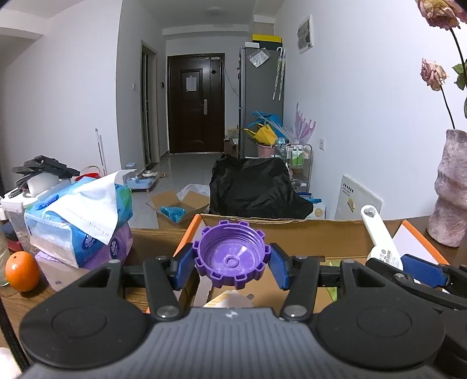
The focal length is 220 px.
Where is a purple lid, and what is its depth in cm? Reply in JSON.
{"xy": [232, 253], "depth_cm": 15.6}
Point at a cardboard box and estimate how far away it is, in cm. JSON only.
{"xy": [195, 203], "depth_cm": 168.4}
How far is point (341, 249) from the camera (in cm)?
29.9
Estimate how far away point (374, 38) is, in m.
0.73
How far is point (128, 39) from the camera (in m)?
2.01
